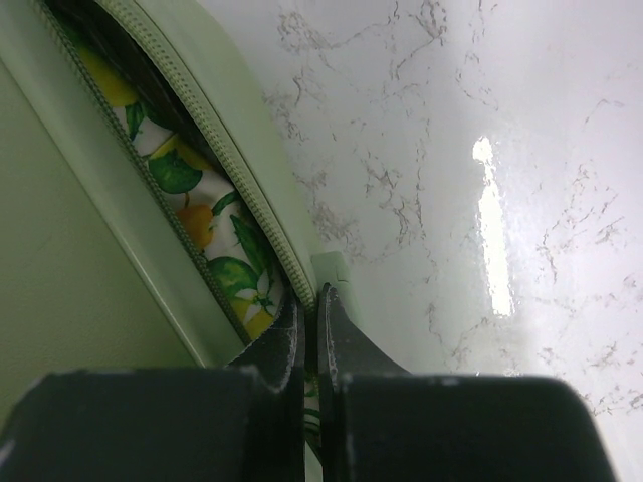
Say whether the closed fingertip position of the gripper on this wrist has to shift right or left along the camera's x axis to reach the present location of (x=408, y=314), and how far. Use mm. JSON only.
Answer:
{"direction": "right", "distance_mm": 57}

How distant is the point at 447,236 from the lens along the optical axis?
217mm

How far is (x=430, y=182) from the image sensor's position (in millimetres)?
208

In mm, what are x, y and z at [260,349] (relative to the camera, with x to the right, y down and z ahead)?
(-13, 24, 88)

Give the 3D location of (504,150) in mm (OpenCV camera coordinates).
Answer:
(91, -45, 191)

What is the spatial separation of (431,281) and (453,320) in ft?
0.10

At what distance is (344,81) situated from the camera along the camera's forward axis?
0.659 ft

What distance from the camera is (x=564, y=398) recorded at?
0.110 ft

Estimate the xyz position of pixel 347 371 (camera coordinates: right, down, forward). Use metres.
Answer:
(0.005, 0.025, 0.075)

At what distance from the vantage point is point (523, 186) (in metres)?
0.20

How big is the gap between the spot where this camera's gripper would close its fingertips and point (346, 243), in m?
0.09

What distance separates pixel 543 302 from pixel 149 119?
0.698ft

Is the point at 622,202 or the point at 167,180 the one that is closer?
the point at 167,180

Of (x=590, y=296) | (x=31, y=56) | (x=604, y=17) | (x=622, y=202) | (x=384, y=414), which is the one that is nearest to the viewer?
(x=384, y=414)

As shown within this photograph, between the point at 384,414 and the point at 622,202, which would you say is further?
the point at 622,202

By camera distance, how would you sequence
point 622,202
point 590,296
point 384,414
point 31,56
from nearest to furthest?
point 384,414
point 31,56
point 622,202
point 590,296

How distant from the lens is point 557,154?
0.18m

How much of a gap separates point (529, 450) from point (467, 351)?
0.23 metres

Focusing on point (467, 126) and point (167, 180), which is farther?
point (467, 126)

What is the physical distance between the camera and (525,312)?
22.1 centimetres

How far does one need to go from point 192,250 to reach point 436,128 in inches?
5.42

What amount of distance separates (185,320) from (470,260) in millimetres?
161

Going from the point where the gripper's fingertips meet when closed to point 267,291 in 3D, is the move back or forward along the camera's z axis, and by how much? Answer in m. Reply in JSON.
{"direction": "back", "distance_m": 0.021}

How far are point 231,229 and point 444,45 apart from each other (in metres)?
0.14

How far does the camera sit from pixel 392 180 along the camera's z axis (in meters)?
0.21

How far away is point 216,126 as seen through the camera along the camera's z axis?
10.7 centimetres

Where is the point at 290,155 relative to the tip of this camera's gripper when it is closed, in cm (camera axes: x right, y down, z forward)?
(-1.4, -7.0, 7.6)
